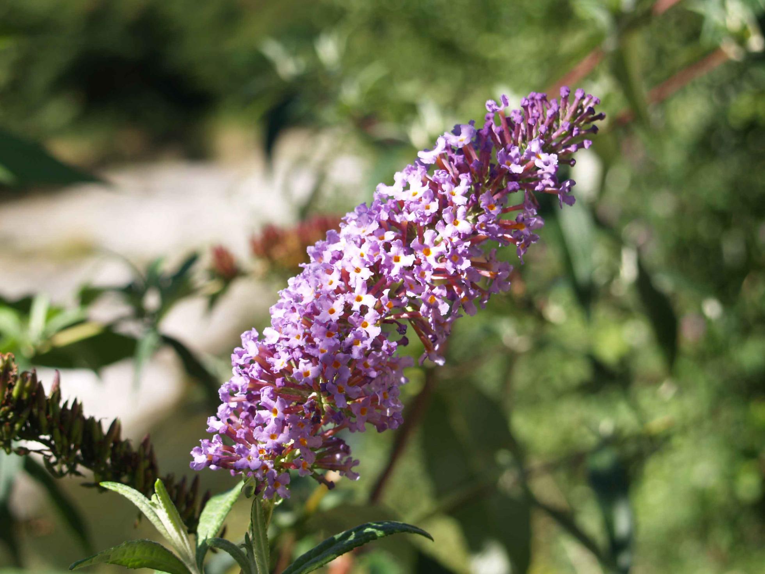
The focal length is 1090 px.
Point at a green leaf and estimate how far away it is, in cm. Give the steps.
Position in the image: (576, 248)
Endpoints: (570, 207), (588, 314)
Apparent size = √((588 − 570)² + (314 − 207)²) = 109 px
Real size ≈ 4.4 cm
Distance from the camera = focal length × real size ÷ apparent size = 1090 × 4.4 ÷ 109 = 44.0 cm
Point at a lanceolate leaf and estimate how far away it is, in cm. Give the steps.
Position in the image: (60, 502)
Endpoints: (27, 456), (93, 550)
Apparent size = √((93 − 27)² + (550 − 456)²) = 115 px
Real size ≈ 4.5 cm
Distance from the camera = focal length × real size ÷ apparent size = 1090 × 4.5 ÷ 115 = 42.7 cm
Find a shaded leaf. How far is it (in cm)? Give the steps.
Position in the image: (659, 313)
Endpoints: (638, 256), (674, 363)
Apparent size = √((674 − 638)² + (363 − 256)²) = 113 px
Real size ≈ 4.9 cm
Distance from the camera = focal length × real size ÷ apparent size = 1090 × 4.9 ÷ 113 = 47.3 cm
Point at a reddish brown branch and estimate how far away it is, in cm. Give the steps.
Position in the image: (679, 81)
Endpoints: (616, 122), (725, 52)
Apparent size = √((725 − 616)² + (122 − 52)²) = 130 px
Real size ≈ 5.7 cm
Distance from the camera = focal length × real size ÷ apparent size = 1090 × 5.7 ÷ 130 = 47.8 cm
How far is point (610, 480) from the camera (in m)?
0.452
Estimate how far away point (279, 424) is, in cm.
28.3
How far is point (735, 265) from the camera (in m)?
0.620
